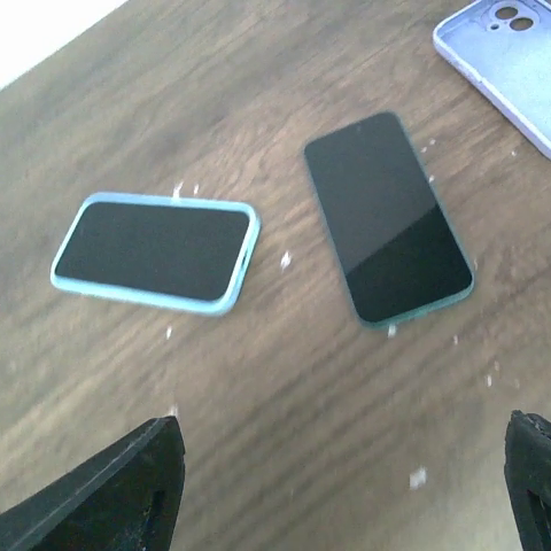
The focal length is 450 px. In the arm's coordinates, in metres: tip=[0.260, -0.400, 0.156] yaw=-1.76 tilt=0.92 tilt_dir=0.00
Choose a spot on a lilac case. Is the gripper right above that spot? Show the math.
Lilac case: at (549, 75)
Where the gripper would land: (415, 477)
Gap right in the picture ≈ 0.110 m
Gap up in the picture ≈ 0.243 m
Picture right, in the arm's axes = (cos(yaw), sin(yaw)) = (cos(-1.76), sin(-1.76)) = (-0.188, -0.982)
Picture up, in the arm's axes = (-sin(yaw), cos(yaw)) = (0.982, -0.188)
Move = gap right × picture right + gap up × picture up = 0.110 × (-0.188, -0.982) + 0.243 × (0.982, -0.188) = (0.218, -0.154) m
Goal = tip + move = (0.260, -0.400) + (0.218, -0.154) = (0.478, -0.554) m
Length of the move = √(0.218² + (-0.154)²) = 0.267 m
Lined up (within 0.02 m)? 0.267 ≥ 0.02, so no
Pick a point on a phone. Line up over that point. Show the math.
Phone: at (388, 233)
Where the gripper would land: (415, 477)
Gap right in the picture ≈ -0.005 m
Gap up in the picture ≈ 0.137 m
Picture right, in the arm's axes = (cos(yaw), sin(yaw)) = (cos(-1.76), sin(-1.76)) = (-0.188, -0.982)
Picture up, in the arm's axes = (-sin(yaw), cos(yaw)) = (0.982, -0.188)
Move = gap right × picture right + gap up × picture up = -0.005 × (-0.188, -0.982) + 0.137 × (0.982, -0.188) = (0.135, -0.021) m
Goal = tip + move = (0.260, -0.400) + (0.135, -0.021) = (0.395, -0.421) m
Length of the move = √(0.135² + (-0.021)²) = 0.137 m
Lined up before moving (within 0.02 m)? 0.137 ≥ 0.02, so no
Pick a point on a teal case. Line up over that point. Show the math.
Teal case: at (155, 254)
Where the gripper would land: (415, 477)
Gap right in the picture ≈ -0.163 m
Gap up in the picture ≈ 0.142 m
Picture right, in the arm's axes = (cos(yaw), sin(yaw)) = (cos(-1.76), sin(-1.76)) = (-0.188, -0.982)
Picture up, in the arm's axes = (-sin(yaw), cos(yaw)) = (0.982, -0.188)
Move = gap right × picture right + gap up × picture up = -0.163 × (-0.188, -0.982) + 0.142 × (0.982, -0.188) = (0.170, 0.133) m
Goal = tip + move = (0.260, -0.400) + (0.170, 0.133) = (0.430, -0.267) m
Length of the move = √(0.170² + 0.133²) = 0.216 m
Lined up before moving (within 0.02 m)? 0.216 ≥ 0.02, so no
